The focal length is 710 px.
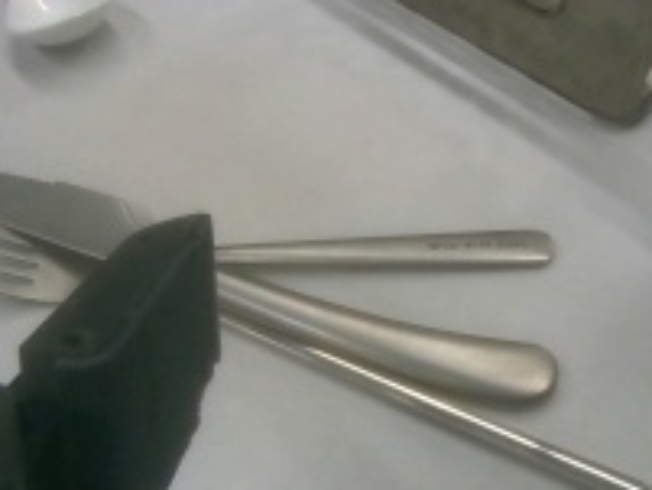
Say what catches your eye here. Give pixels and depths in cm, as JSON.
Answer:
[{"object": "fork", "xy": [390, 251], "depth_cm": 21.5}, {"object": "knife", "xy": [17, 202], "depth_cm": 23.8}]

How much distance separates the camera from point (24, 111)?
272mm

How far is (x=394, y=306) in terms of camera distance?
0.677 feet

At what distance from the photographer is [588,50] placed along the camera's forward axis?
0.225 metres

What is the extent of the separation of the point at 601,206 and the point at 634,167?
0.022 meters

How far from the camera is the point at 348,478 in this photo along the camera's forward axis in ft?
0.584

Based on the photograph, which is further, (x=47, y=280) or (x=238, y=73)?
(x=238, y=73)

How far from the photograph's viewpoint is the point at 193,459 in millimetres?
185

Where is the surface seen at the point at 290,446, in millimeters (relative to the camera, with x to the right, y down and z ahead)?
(-9, 51, 184)

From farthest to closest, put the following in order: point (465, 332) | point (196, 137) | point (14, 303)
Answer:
point (196, 137) → point (14, 303) → point (465, 332)

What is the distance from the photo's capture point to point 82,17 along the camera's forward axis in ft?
0.939

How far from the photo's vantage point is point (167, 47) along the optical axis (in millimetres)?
289

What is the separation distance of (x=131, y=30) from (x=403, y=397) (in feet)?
0.651

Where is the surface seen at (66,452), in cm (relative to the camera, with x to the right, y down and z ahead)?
(-2.4, 1.9, 6.9)

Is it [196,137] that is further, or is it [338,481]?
[196,137]

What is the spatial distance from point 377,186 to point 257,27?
0.103 metres

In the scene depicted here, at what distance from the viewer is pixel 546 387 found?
18.2 cm

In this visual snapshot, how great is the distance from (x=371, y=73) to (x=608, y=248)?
11.3 centimetres
